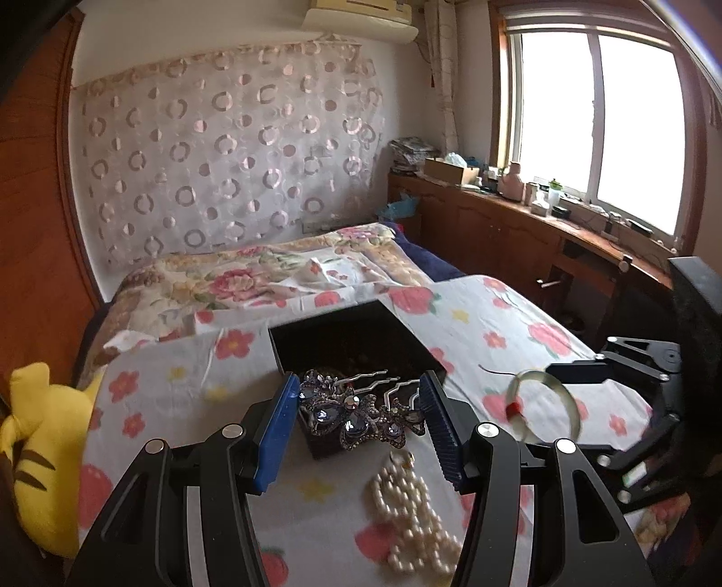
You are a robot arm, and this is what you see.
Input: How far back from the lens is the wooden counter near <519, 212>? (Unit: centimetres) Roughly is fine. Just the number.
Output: 121
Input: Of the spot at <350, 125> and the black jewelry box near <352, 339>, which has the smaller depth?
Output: black jewelry box near <352, 339>
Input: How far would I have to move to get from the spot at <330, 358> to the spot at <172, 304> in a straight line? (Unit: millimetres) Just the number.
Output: 853
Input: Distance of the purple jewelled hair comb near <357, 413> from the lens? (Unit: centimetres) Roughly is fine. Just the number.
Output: 12
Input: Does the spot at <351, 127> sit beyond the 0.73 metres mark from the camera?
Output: yes
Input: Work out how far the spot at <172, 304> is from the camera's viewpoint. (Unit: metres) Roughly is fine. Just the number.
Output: 0.85
